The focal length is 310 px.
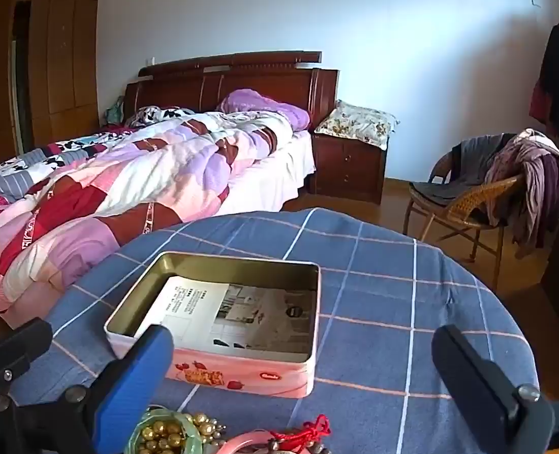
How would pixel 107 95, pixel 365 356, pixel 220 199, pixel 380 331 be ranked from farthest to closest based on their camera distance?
pixel 107 95
pixel 220 199
pixel 380 331
pixel 365 356

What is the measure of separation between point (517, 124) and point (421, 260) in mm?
2330

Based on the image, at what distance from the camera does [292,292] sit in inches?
14.30

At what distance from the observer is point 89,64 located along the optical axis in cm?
267.0

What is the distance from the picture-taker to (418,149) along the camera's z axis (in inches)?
86.54

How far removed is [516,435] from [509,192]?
1.07m

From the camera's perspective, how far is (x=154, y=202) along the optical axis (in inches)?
29.62

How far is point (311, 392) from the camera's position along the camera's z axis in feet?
0.79

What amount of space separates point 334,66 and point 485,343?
2.32 meters

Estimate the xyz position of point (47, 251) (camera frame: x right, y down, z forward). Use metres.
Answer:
(-0.523, 0.048, 0.557)

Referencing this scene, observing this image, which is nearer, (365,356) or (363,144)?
(365,356)

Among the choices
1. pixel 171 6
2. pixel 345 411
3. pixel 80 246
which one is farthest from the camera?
pixel 171 6

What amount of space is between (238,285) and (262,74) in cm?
218.5

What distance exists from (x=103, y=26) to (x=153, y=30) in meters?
0.81

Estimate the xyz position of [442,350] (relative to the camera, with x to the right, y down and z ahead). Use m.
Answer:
(0.055, 0.042, 0.089)

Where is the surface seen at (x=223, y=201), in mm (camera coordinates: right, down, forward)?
(-184, -84, 1009)

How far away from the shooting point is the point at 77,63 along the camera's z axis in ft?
8.21

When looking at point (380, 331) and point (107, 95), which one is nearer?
point (380, 331)

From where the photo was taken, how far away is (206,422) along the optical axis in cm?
19.9

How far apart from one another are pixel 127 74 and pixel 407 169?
2.88m

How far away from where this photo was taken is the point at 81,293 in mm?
342

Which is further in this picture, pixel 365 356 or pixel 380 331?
pixel 380 331

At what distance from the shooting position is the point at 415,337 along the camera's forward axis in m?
0.29
